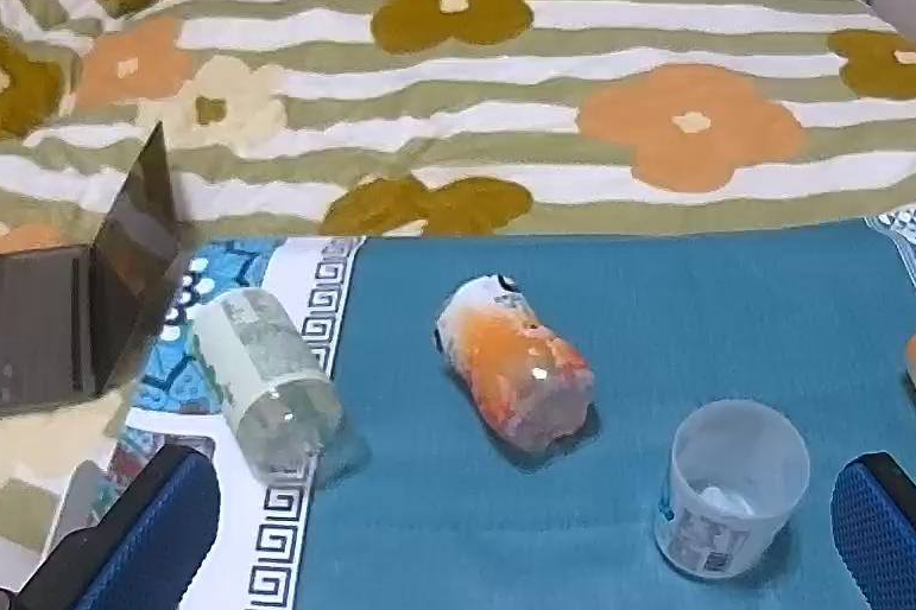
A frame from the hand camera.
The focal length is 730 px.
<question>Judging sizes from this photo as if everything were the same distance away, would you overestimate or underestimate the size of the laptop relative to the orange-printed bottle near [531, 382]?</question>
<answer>underestimate</answer>
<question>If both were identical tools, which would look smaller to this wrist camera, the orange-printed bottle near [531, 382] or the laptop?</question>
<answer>the laptop</answer>
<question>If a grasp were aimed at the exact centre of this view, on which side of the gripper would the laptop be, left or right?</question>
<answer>left</answer>
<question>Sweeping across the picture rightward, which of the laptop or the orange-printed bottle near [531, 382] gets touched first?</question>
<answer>the laptop</answer>
